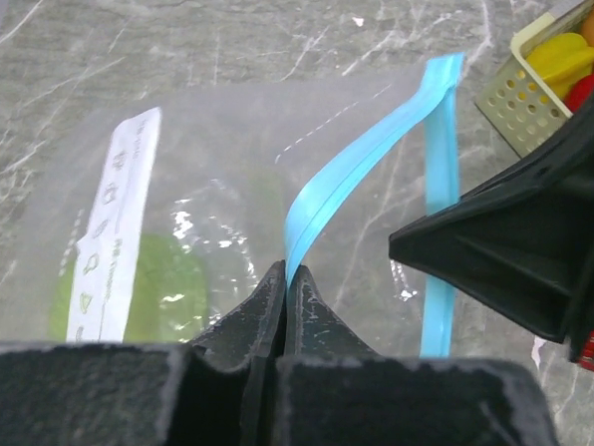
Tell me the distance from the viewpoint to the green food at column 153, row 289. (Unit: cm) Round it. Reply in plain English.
The green food at column 153, row 289 appears at a camera distance of 32 cm.
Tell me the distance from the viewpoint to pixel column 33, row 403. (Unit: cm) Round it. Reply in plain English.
Pixel column 33, row 403 appears at a camera distance of 3 cm.
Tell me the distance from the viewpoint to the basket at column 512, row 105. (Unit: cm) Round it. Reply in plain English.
The basket at column 512, row 105 appears at a camera distance of 39 cm.
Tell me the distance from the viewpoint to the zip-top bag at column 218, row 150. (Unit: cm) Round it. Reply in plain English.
The zip-top bag at column 218, row 150 appears at a camera distance of 38 cm.
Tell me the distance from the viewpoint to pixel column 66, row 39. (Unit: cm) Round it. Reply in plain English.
Pixel column 66, row 39 appears at a camera distance of 39 cm.
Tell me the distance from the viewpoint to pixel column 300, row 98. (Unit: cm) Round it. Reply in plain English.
Pixel column 300, row 98 appears at a camera distance of 41 cm.
